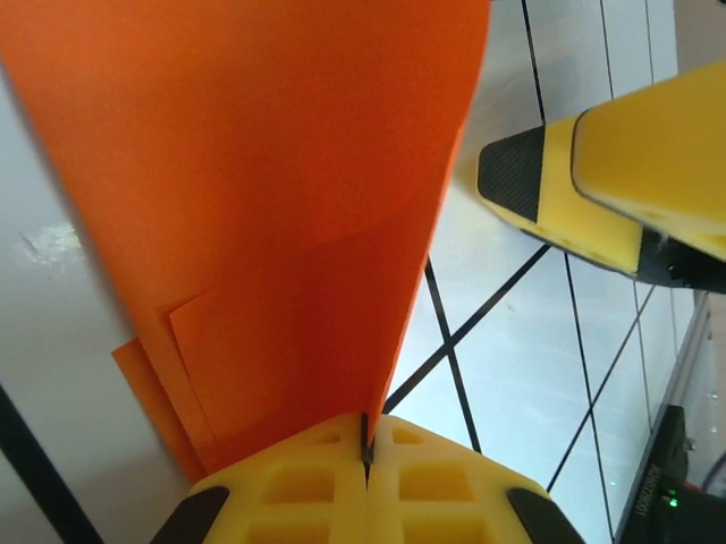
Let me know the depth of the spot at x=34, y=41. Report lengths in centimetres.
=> 6.5 centimetres
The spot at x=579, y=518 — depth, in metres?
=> 0.227 metres
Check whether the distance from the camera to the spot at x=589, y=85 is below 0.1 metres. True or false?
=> false
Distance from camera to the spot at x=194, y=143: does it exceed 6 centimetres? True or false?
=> true
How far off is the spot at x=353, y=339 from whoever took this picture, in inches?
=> 4.2 inches
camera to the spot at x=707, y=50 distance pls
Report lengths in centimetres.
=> 42.5 centimetres
